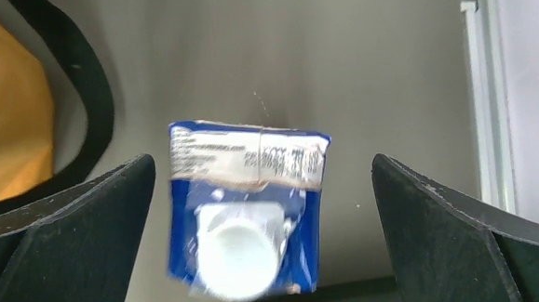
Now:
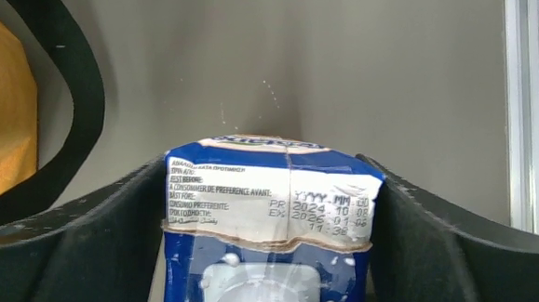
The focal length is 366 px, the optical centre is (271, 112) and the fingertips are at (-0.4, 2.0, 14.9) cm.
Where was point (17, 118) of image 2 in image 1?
[37, 127]
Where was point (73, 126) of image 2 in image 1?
[87, 137]
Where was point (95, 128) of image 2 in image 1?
[105, 138]
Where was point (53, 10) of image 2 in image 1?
[70, 35]
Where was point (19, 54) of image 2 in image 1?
[38, 73]
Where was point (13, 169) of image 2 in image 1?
[34, 173]
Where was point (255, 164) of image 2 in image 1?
[235, 130]
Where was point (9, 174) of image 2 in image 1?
[30, 177]
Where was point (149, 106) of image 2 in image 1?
[153, 118]
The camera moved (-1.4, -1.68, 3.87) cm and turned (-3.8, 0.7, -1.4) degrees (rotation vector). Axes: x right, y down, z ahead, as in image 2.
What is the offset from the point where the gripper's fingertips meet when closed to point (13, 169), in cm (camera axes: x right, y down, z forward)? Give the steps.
Same point in image 1: (34, 173)
Lens distortion: small
Corrected for the turn = (34, 173) rotated by (3.8, -0.7, 1.4) degrees = (28, 143)
Disparity in y = 143 - 169 = -26 px
Pixels from centre = 143 - 112 = 31 px
Depth = (focal length · move down - pixels from centre · move ahead) / disparity = (366 · (-1.68) - 31 · 3.87) / (-26) = (-614.88 - 119.97) / (-26) = -734.85 / (-26) = 28.3 cm
Right of the camera ≈ -20.3 cm
Down from the camera ≈ 4.5 cm
From the fingertips = (right, down, depth) - fingertips = (-20.3, 4.5, 28.3) - (-0.4, 2.0, 14.9) = (-19.9, 2.5, 13.4) cm
Would the fingertips close on that exact spot? no
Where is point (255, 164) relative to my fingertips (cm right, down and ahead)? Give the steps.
Same point in image 1: (235, 130)
Lens distortion: small
Corrected for the turn = (235, 130) rotated by (3.8, -0.7, 1.4) degrees = (230, 105)
Disparity in y = 105 - 164 = -59 px
Pixels from centre = 105 - 112 = -7 px
Depth = (focal length · move down - pixels from centre · move ahead) / disparity = (366 · (-1.68) - (-7) · 3.87) / (-59) = (-614.88 - (-27.09)) / (-59) = -587.79 / (-59) = 10.0 cm
Right of the camera = (x - centre x) · depth / focal length = (255 - 271) · 10.0 / 366 = -0.4 cm
Down from the camera = (y - centre y) · depth / focal length = (164 - 112) · 10.0 / 366 = 1.4 cm
From the fingertips = (right, down, depth) - fingertips = (-0.4, 1.4, 10.0) - (-0.4, 2.0, 14.9) = (0.0, -0.6, -4.9) cm
Would the fingertips close on that exact spot? no
